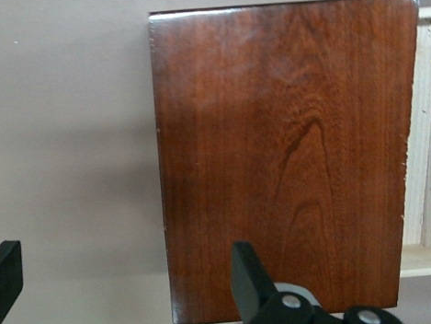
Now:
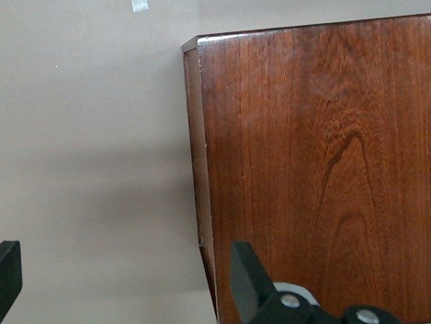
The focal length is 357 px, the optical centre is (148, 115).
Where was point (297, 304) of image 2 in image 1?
on the gripper
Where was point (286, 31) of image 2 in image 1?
[245, 10]
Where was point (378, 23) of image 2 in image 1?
[342, 3]
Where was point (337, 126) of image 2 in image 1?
[297, 112]
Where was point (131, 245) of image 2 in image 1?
[96, 227]
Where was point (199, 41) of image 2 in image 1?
[151, 19]
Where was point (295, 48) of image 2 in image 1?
[254, 28]
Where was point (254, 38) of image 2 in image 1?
[210, 16]
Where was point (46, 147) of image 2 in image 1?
[6, 127]
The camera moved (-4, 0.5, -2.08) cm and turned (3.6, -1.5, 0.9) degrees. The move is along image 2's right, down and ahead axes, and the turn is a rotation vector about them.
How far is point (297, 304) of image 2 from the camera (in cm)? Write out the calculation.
Same point in image 1: it moves with the camera, so can't triangulate
Depth by eye ≈ 10.1 cm
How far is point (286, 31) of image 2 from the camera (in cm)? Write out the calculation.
Same point in image 1: (245, 10)
Lens distortion: small
Without the rotation = (245, 10) rotated by (-3.6, 1.5, -0.9) degrees = (252, 32)
Disparity in x = 252 - 286 = -34 px
Pixels from centre = 252 - 148 = 104 px
Depth = (focal length × move right - pixels from centre × move ahead) / disparity = (357 × (-4) - 104 × (-2.08)) / (-34) = (-1428 - (-216.32)) / (-34) = -1211.68 / (-34) = 35.6 cm
